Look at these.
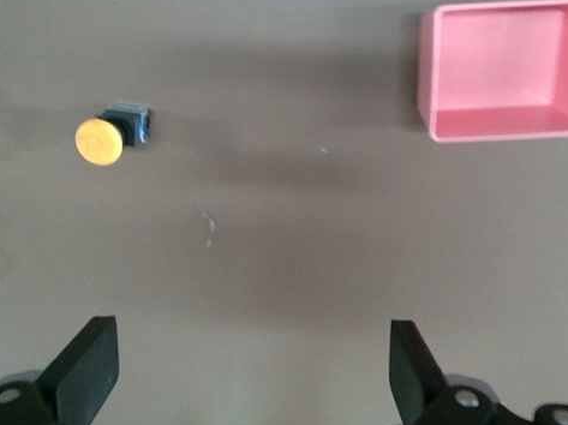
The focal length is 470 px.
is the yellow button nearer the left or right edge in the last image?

left

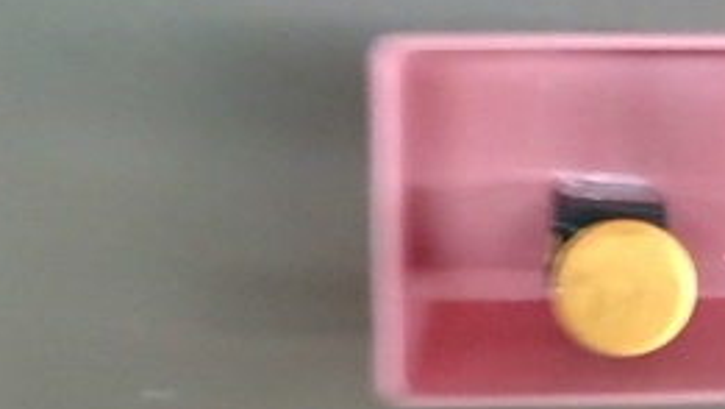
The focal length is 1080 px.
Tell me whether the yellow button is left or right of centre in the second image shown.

right

